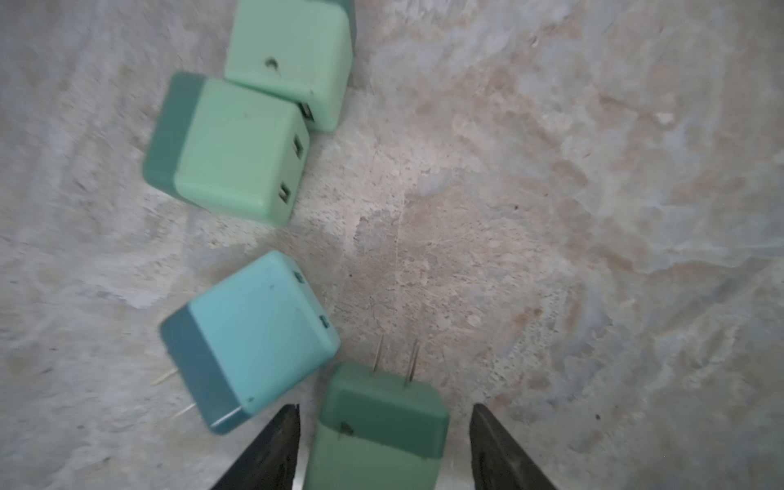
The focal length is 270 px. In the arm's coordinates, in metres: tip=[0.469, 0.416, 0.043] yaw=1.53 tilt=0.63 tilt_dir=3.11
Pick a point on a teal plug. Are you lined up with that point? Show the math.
Teal plug: pixel (254, 335)
Where the gripper would land if lowered vertically: (381, 416)
Gap right in the image: about -0.041 m
Gap up in the image: about 0.026 m
Image right, in the arm's axes = (cos(yaw), sin(yaw)) = (cos(1.53), sin(1.53)) = (0.041, 0.999)
Image up, in the arm's axes = (-sin(yaw), cos(yaw)) = (-0.999, 0.041)
Move = gap right * image right + gap up * image up = -0.041 * (0.041, 0.999) + 0.026 * (-0.999, 0.041) = (-0.028, -0.040) m
Goal = tip + move = (0.469, 0.416) + (-0.028, -0.040) = (0.441, 0.376) m
Length of the move = sqrt((-0.028)^2 + (-0.040)^2) = 0.049 m
Lined up (within 0.02 m)? 0.049 >= 0.02, so no
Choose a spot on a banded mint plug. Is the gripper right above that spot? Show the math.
Banded mint plug: pixel (233, 148)
Where the gripper would land if lowered vertically: (381, 416)
Gap right in the image: about -0.052 m
Gap up in the image: about 0.085 m
Image right, in the arm's axes = (cos(yaw), sin(yaw)) = (cos(1.53), sin(1.53)) = (0.041, 0.999)
Image up, in the arm's axes = (-sin(yaw), cos(yaw)) = (-0.999, 0.041)
Move = gap right * image right + gap up * image up = -0.052 * (0.041, 0.999) + 0.085 * (-0.999, 0.041) = (-0.087, -0.048) m
Goal = tip + move = (0.469, 0.416) + (-0.087, -0.048) = (0.382, 0.368) m
Length of the move = sqrt((-0.087)^2 + (-0.048)^2) = 0.099 m
Lined up (within 0.02 m)? 0.099 >= 0.02, so no
